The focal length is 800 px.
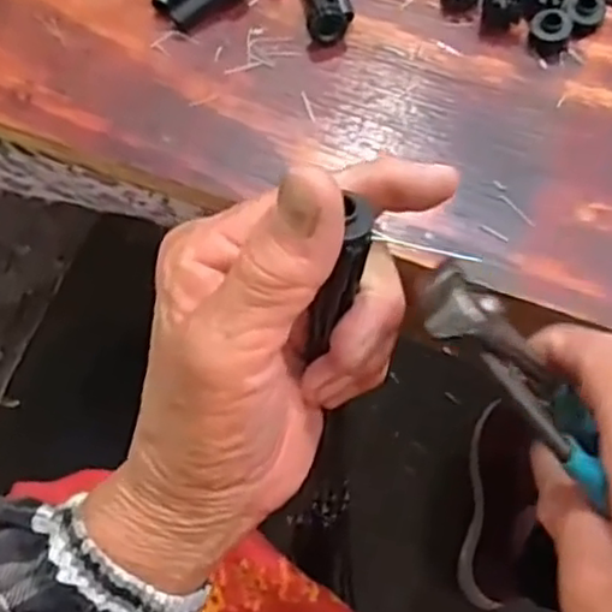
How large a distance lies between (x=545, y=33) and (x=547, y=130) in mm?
47

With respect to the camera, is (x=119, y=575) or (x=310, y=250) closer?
(x=310, y=250)

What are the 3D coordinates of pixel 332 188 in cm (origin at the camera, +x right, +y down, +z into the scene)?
(0.7, -2.9, 19.8)

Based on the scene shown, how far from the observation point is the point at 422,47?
37.8cm

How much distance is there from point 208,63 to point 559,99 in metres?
0.164

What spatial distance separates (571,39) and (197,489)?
0.898ft

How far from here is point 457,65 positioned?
37.5 cm

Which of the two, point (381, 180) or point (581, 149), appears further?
point (581, 149)

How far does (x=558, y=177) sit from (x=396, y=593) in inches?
22.04

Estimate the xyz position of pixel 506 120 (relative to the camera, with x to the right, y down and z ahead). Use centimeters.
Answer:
(9.1, -8.4, 36.1)

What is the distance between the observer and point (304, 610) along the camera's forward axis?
406mm

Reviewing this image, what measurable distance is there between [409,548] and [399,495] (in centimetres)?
5.3

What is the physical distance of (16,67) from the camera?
1.266 ft

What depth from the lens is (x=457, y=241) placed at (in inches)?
13.33

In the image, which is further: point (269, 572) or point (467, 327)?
point (269, 572)

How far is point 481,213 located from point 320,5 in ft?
0.400

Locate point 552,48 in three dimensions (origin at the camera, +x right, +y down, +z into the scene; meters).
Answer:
(0.115, -0.120, 0.370)

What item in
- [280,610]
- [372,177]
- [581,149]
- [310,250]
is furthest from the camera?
[280,610]

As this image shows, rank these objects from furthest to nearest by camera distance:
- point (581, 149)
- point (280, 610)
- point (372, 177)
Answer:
point (280, 610) → point (581, 149) → point (372, 177)

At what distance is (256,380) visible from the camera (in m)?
0.217

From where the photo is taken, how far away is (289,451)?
0.849 ft

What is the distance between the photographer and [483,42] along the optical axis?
1.241 ft

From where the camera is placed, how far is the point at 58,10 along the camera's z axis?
397mm
